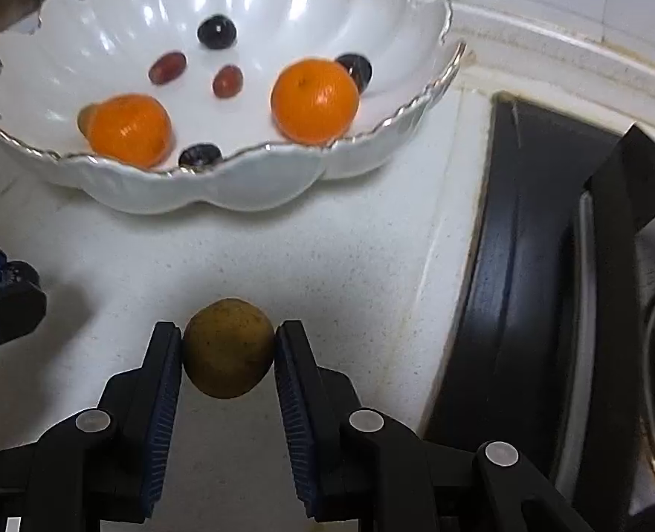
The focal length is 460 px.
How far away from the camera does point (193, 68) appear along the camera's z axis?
0.968ft

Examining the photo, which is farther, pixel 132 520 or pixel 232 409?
pixel 232 409

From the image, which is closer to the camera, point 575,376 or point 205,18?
point 575,376

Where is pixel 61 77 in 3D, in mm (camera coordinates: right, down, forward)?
(-173, -124, 247)

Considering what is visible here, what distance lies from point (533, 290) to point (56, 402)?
21.1 cm

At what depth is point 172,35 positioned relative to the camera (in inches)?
12.14

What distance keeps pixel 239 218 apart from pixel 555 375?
16.4cm

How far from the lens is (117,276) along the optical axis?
195 millimetres

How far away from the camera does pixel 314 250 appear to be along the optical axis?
0.212 m

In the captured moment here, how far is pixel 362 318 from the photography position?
0.192 m

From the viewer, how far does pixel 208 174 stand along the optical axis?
0.493ft

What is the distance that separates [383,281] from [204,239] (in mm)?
86

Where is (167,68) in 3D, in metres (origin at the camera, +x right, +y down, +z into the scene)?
(-0.105, -0.133, 0.275)

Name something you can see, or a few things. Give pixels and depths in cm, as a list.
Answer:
- dull yellow-brown round fruit (229,358): 11.5 cm

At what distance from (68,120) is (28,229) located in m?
0.077

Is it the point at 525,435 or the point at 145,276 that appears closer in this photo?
the point at 525,435

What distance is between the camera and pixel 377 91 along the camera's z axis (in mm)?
268

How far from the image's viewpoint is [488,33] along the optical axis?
0.315 meters
